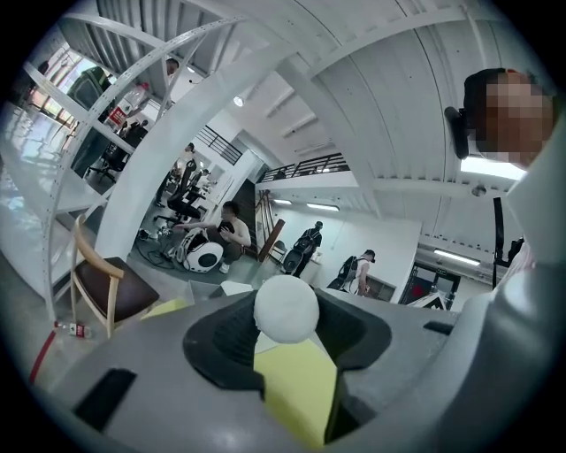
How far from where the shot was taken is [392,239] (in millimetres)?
2548

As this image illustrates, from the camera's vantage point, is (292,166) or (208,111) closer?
(208,111)

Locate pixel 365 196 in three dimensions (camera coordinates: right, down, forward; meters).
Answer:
(1.913, -0.659, 2.832)

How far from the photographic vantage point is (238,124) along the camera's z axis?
5.811 metres

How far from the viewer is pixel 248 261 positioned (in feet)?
9.297

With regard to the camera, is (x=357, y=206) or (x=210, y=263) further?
(x=357, y=206)

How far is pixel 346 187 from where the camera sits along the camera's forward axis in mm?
2572

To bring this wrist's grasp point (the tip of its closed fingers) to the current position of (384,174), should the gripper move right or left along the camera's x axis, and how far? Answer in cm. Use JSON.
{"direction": "right", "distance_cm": 174.9}

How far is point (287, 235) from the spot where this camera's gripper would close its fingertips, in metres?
4.828

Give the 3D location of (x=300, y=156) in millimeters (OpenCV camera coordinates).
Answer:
(989, -4331, 7835)

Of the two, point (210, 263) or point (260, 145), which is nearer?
point (210, 263)

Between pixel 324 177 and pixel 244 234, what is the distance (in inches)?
97.86

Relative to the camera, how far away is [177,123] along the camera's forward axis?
59.4 centimetres

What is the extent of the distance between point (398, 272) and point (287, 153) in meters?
7.896

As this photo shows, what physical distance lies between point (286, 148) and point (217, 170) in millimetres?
4196

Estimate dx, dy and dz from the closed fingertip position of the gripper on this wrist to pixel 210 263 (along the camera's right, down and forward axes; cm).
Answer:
(-74.6, 33.4, 110.2)

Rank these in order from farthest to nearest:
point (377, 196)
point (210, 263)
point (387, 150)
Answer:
point (377, 196) > point (387, 150) > point (210, 263)

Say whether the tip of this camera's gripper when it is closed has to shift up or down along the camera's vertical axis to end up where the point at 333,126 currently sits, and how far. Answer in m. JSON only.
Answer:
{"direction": "up", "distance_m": 1.360}

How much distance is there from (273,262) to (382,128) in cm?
423.1

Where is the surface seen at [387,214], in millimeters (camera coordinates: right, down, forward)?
(2549, -252, 2813)

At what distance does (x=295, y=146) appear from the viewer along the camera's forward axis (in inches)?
291.66

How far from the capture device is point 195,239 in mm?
1272

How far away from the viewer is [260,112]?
6026 mm

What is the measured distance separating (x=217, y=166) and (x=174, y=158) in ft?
19.612

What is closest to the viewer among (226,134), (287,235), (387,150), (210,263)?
(210,263)

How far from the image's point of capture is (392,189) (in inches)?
75.08

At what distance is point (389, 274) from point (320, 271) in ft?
5.569
